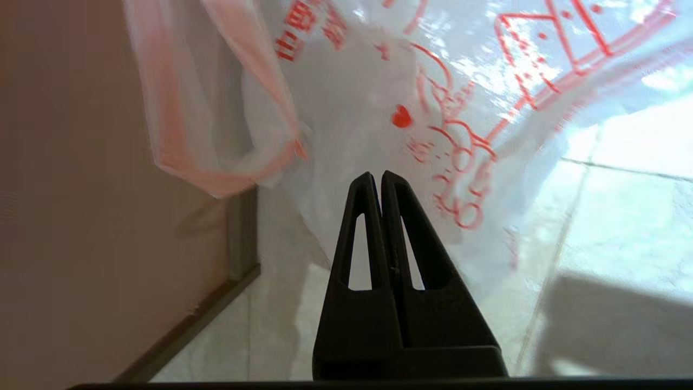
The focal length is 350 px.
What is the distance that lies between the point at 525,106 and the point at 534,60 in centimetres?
3.2

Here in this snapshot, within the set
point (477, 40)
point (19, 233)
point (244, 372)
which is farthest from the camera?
point (244, 372)

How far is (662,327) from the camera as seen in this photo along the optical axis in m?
0.310

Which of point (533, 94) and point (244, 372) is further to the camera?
point (244, 372)

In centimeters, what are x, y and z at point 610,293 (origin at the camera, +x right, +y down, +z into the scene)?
(24.0, 8.7, 31.3)

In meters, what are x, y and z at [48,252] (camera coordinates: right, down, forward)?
(-0.157, 0.029, 0.187)

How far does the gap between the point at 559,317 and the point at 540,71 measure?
0.751 ft

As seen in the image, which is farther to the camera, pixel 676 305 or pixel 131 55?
pixel 676 305

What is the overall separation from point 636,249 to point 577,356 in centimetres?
12.0

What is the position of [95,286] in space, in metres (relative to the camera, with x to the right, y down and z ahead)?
(-0.155, 0.055, 0.220)

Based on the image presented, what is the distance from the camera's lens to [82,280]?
0.689ft

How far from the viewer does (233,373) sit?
484 mm

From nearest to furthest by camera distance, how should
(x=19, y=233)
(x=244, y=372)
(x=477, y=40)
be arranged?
(x=19, y=233) < (x=477, y=40) < (x=244, y=372)

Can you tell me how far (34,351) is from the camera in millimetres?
190

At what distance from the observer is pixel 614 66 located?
245 millimetres

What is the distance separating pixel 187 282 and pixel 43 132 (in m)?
0.175

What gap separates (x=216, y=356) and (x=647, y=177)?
52.1cm

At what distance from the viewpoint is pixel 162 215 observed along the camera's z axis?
0.269 m

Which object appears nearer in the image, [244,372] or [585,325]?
[585,325]

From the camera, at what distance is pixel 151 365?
0.261 meters

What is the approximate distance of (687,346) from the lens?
1.013 ft

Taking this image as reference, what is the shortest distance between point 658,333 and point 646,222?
0.108m

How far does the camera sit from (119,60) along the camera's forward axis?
0.205 m
